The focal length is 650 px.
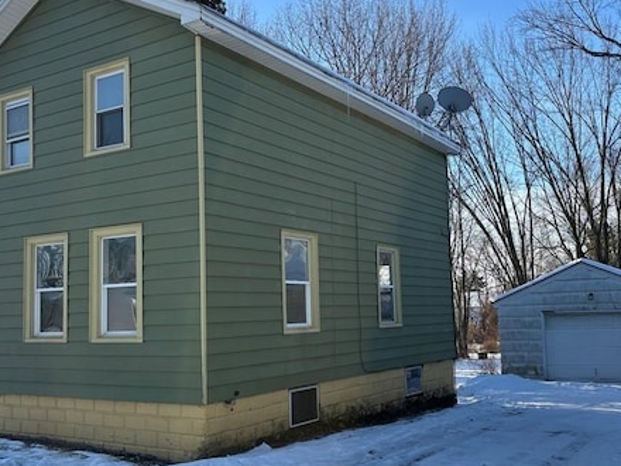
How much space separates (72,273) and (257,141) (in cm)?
310

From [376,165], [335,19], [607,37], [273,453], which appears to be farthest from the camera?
[335,19]

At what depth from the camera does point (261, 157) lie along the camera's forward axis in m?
8.99

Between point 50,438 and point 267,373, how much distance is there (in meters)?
3.21

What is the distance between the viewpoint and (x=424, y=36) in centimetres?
2636

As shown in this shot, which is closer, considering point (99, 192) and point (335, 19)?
point (99, 192)

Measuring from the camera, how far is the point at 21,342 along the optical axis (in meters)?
9.41

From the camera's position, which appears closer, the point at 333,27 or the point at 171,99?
the point at 171,99

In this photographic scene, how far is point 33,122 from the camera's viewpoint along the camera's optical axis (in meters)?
9.70

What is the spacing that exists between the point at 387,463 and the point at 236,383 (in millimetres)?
2062

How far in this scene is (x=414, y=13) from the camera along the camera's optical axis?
26365mm

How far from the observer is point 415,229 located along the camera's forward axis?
510 inches

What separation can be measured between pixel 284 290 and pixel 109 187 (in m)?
2.76

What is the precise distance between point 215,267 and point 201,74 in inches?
93.2

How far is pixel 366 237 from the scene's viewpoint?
445 inches

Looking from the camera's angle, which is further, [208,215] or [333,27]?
[333,27]

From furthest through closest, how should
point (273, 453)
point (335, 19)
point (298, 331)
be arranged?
point (335, 19) → point (298, 331) → point (273, 453)

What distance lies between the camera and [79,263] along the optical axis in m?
8.88

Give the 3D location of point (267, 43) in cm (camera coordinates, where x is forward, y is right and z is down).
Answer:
(874, -57, -250)

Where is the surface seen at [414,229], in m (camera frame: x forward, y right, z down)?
(12.92, 2.05, -0.06)

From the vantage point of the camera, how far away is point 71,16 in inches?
372

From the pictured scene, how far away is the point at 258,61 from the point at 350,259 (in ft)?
11.7

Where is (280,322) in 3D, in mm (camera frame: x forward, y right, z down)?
(9029, -422, 1247)
